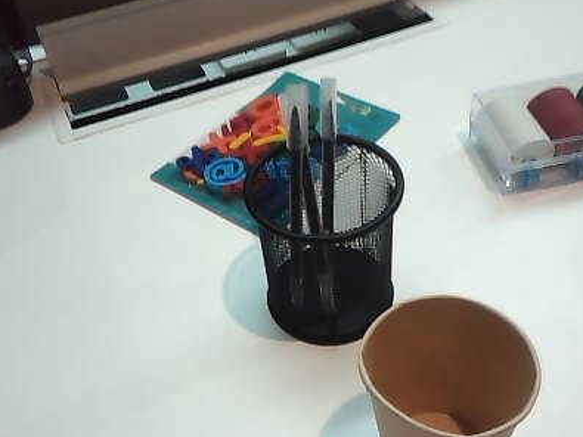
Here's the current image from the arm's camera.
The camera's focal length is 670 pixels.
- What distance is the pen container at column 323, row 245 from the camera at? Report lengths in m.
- 0.35 m
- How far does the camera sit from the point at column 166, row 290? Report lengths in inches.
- 18 in
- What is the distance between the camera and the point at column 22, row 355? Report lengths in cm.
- 43 cm
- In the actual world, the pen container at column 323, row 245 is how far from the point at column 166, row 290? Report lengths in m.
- 0.15 m
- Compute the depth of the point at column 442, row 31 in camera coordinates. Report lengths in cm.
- 67 cm
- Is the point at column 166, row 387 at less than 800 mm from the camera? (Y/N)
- Y
